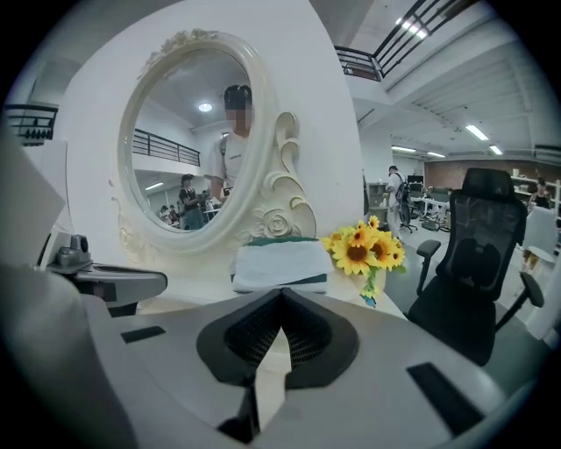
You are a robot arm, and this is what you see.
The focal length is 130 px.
<question>what is distance of the point at (175, 263) to the camera
Roughly is fine. Don't use digits.</question>
<answer>three hundred ten millimetres</answer>
<question>Tell me how far into the scene the point at (344, 112) sits, measured from the camera. Roughly is fine. Don't use digits.</question>
<answer>two hundred fifty-eight millimetres</answer>
<question>is the point at (214, 252) more distant from the lens than the point at (381, 124)</question>
<answer>nope</answer>
